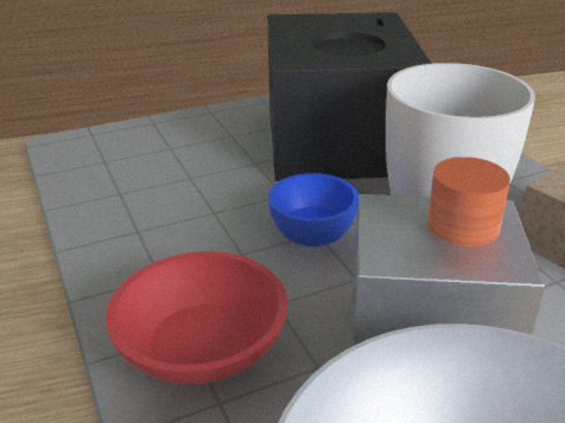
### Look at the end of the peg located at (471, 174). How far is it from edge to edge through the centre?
Approximately 3 cm.

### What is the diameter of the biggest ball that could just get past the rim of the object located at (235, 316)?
Approximately 7 cm.

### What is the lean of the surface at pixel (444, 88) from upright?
Approximately 2°.

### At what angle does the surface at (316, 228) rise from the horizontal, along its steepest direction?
Approximately 83°.

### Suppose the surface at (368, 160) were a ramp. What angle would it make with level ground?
Approximately 90°.

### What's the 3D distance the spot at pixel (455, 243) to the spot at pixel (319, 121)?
Approximately 17 cm.

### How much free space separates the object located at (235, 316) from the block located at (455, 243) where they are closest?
Approximately 3 cm.

